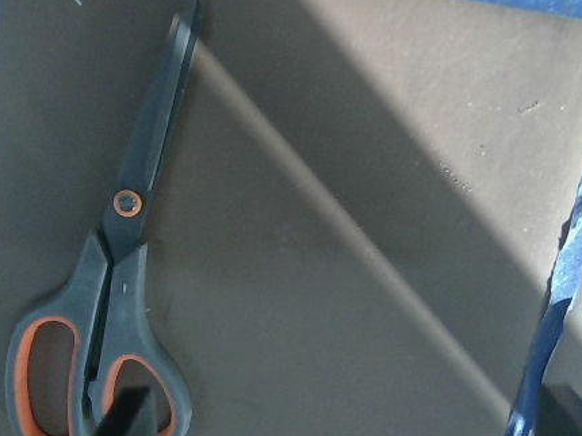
Operator: How far from the camera would you say the point at column 532, row 173 is? A rough figure will do.
Robot: 238 millimetres
Operator: Checking: how far is the point at column 217, row 26 from the point at column 352, row 352? A rough figure will do.
Robot: 137 millimetres
Operator: Estimate the distance from the camera to the point at column 46, row 431. A rough figure will do.
Robot: 270 millimetres
